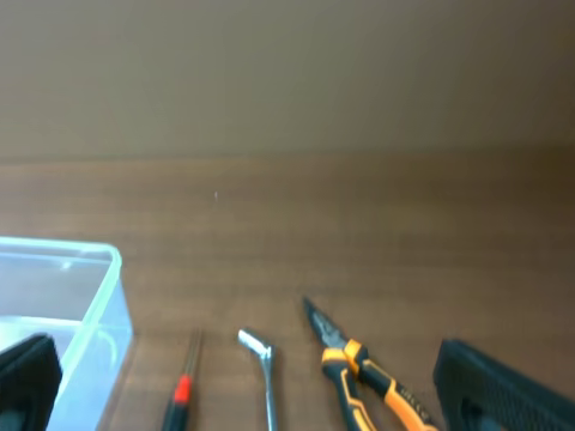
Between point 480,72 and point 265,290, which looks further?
point 480,72

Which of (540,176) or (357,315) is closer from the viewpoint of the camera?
(357,315)

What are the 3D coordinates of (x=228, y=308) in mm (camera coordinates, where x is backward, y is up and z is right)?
(-381, -92, -59)

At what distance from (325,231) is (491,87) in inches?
13.39

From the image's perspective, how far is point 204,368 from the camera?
32.9cm

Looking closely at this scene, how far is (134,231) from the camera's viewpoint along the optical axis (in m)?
0.468

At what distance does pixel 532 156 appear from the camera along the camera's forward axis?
63.3 cm

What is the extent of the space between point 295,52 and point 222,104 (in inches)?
5.03

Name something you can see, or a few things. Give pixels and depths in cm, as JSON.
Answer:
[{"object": "black-and-red screwdriver", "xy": [182, 386], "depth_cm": 30.2}, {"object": "bent metal wrench", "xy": [270, 387], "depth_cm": 31.5}]

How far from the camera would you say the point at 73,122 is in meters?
0.564

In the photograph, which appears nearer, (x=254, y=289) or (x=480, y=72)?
(x=254, y=289)

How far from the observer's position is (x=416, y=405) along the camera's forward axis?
0.297 meters

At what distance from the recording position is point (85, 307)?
34.4cm

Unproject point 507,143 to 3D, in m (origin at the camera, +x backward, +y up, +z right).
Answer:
(-0.651, 0.115, 0.346)

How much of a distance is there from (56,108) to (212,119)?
234mm

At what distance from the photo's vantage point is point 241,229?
477 millimetres

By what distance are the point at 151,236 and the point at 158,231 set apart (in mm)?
11

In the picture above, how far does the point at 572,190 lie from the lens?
0.557 meters
